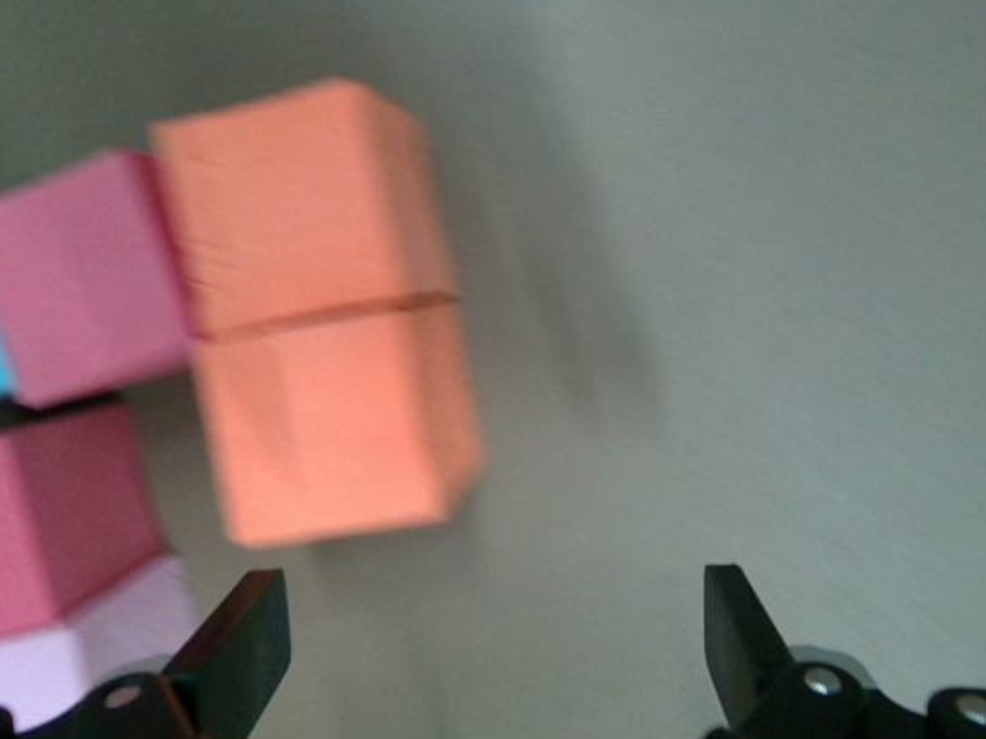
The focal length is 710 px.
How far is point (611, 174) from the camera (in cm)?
24.1
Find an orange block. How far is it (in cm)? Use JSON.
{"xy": [342, 425], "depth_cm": 19.5}
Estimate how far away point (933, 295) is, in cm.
23.3
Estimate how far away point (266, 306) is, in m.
0.194
